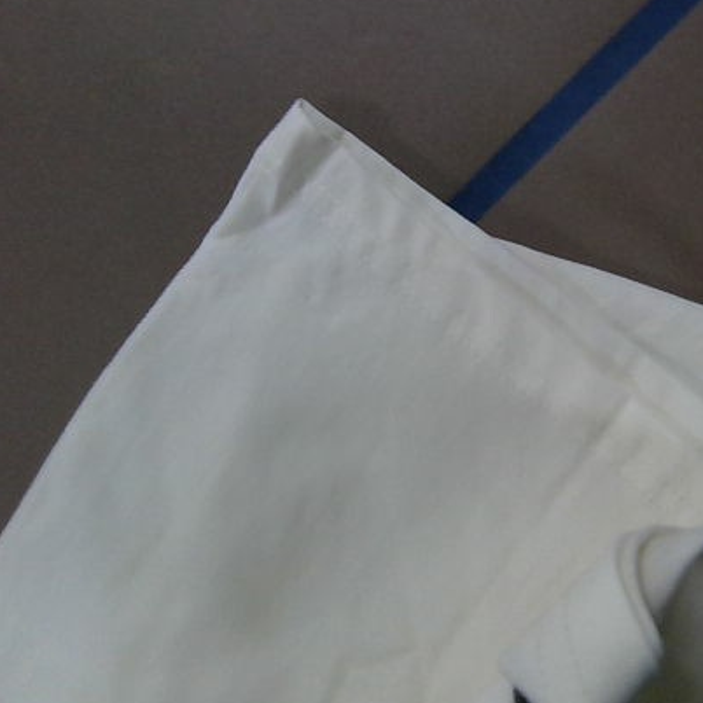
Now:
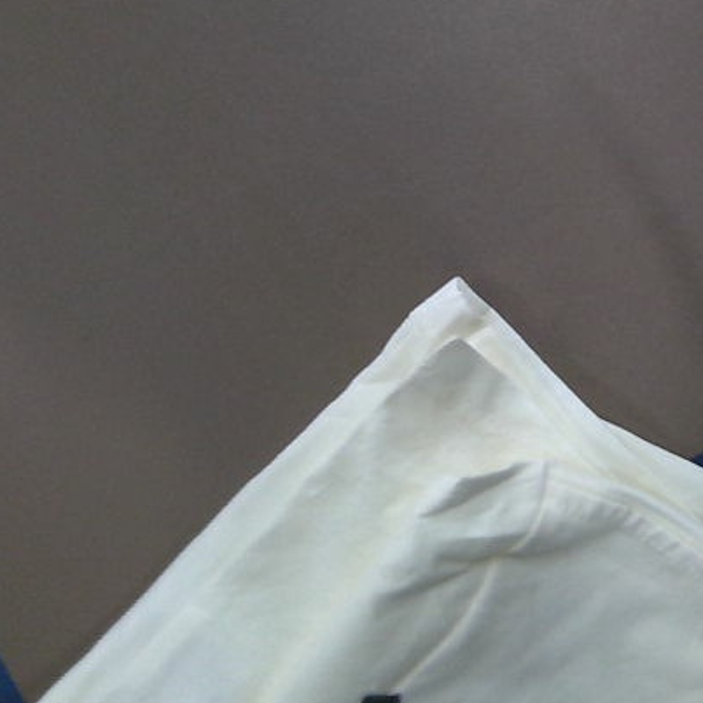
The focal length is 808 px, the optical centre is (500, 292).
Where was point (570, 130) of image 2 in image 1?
out of view
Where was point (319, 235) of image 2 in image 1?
[17, 30]
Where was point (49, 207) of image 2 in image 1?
out of view
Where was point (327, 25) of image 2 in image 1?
out of view
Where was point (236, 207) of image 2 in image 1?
out of view
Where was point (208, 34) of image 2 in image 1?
out of view
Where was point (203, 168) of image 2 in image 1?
out of view
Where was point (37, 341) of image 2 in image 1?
out of view
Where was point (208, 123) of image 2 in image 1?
out of view
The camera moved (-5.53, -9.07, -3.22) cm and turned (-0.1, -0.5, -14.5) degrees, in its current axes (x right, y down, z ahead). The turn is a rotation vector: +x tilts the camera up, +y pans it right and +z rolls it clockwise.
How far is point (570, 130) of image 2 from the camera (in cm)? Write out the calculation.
Same point in image 1: out of view, so can't triangulate
Depth ≈ 26.2 cm
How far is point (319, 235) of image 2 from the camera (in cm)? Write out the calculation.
Same point in image 1: (17, 30)
Lens distortion: small
Without the rotation = (17, 30) rotated by (0.1, 0.5, 14.5) degrees = (107, -82)
Shift in y = -82 − 235 = -317 px
Pixels from centre = -82 − 292 = -374 px
Depth = (focal length × move down − pixels from centre × move ahead) / shift = (808 × (-9.07) − (-374) × (-3.22)) / (-317) = (-7328.56 − 1204.28) / (-317) = -8532.84 / (-317) = 26.9 cm
